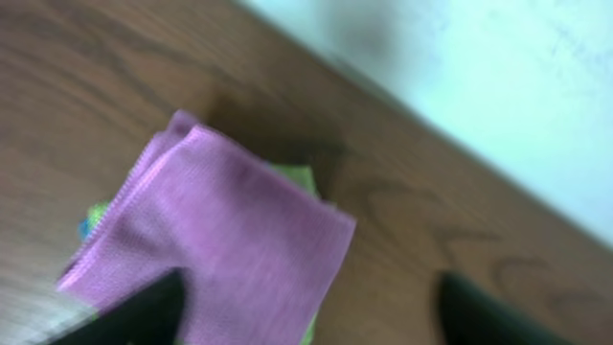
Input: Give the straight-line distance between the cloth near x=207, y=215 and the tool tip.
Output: About 10.8 cm from the cloth near x=207, y=215.
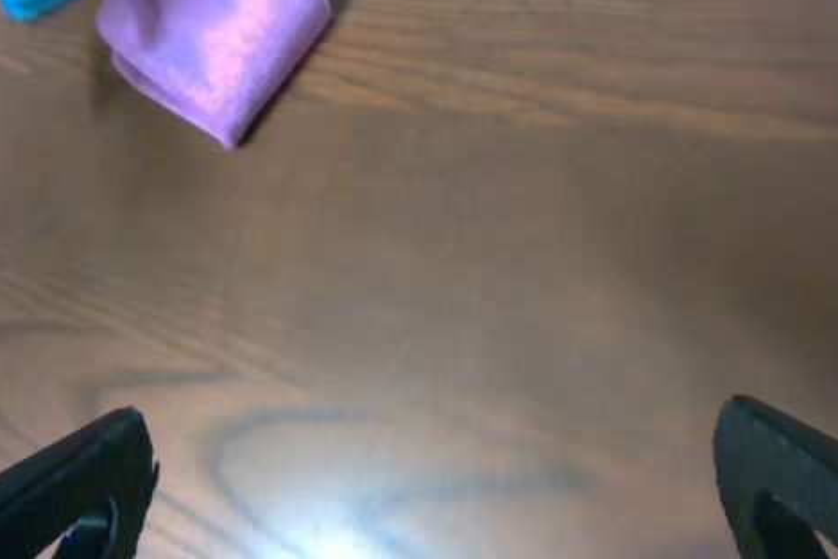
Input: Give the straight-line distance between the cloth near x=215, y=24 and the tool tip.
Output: About 36.5 cm from the cloth near x=215, y=24.
